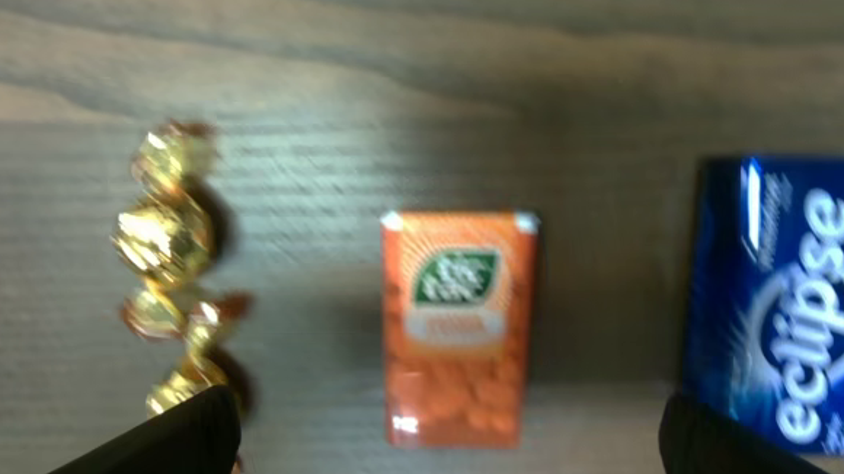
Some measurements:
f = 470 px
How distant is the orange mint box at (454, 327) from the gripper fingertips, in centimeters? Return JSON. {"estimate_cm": 2.9}
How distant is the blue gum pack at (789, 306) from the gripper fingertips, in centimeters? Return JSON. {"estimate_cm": 8.7}
